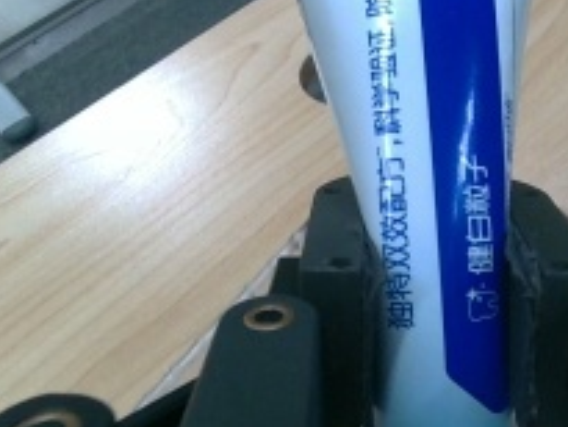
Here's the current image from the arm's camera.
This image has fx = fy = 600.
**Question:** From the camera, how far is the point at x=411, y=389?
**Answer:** 8.5 cm.

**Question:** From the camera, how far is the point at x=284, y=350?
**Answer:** 7.0 cm.

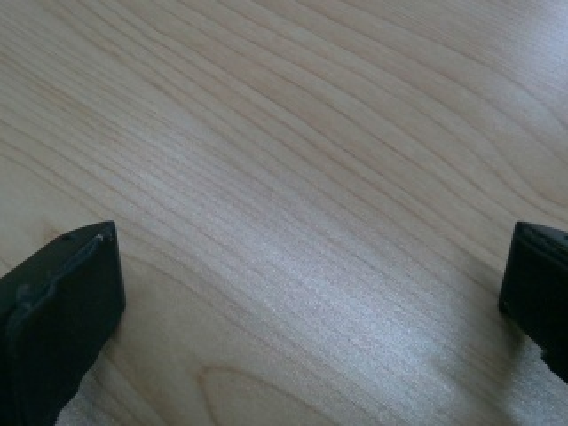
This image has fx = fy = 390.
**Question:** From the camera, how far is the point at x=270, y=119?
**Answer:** 12.4 cm.

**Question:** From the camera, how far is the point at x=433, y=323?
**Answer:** 9.6 cm.

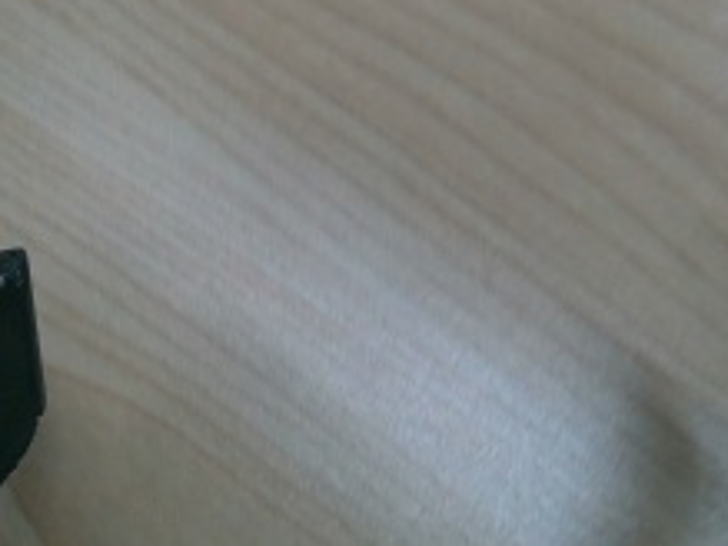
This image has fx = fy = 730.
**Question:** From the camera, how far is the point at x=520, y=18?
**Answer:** 14.5 cm.

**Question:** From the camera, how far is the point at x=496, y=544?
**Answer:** 10.6 cm.

